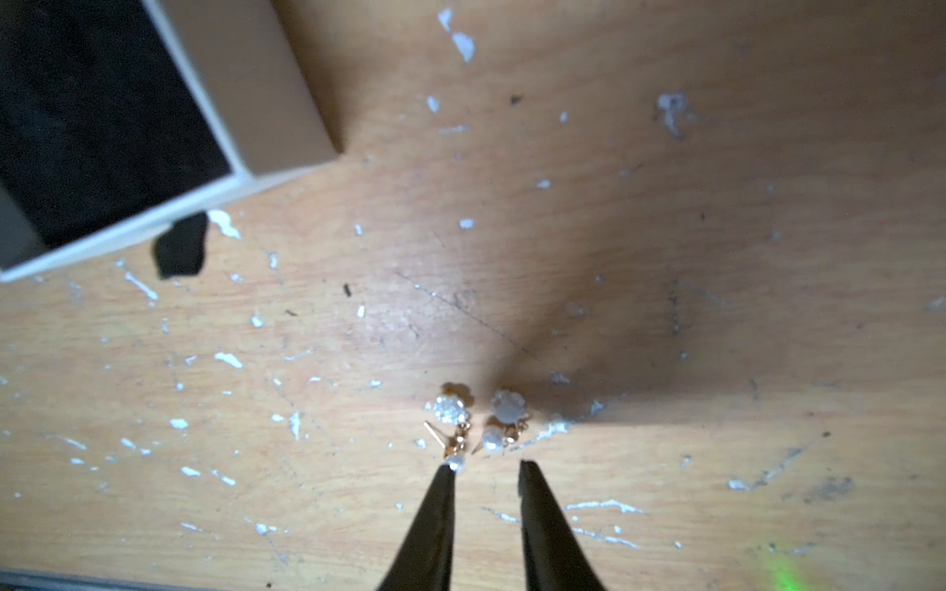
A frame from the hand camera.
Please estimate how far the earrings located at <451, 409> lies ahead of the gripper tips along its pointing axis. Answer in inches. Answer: 0.7 in
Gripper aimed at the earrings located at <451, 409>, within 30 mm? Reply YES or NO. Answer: YES
